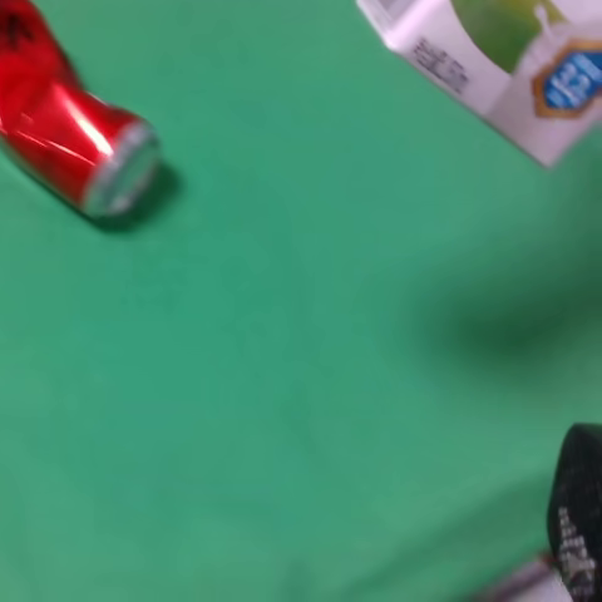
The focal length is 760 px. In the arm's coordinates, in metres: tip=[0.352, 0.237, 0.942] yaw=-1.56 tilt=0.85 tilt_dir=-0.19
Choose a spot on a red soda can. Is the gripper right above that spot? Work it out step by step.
Red soda can: at (31, 100)
Where the gripper would land: (98, 588)
Offset right in the image ≈ -0.046 m
Offset up in the image ≈ 0.208 m
Image right, in the arm's axes = (cos(yaw), sin(yaw)) = (cos(-1.56), sin(-1.56)) = (0.011, -1.000)
Image up, in the arm's axes = (-sin(yaw), cos(yaw)) = (1.000, 0.011)
Move = offset right * image right + offset up * image up = -0.046 * (0.011, -1.000) + 0.208 * (1.000, 0.011) = (0.207, 0.048) m
Goal = tip + move = (0.352, 0.237) + (0.207, 0.048) = (0.559, 0.285) m
Length of the move = sqrt(0.207^2 + 0.048^2) = 0.212 m
Lined up (within 0.02 m)? 0.212 >= 0.02, so no
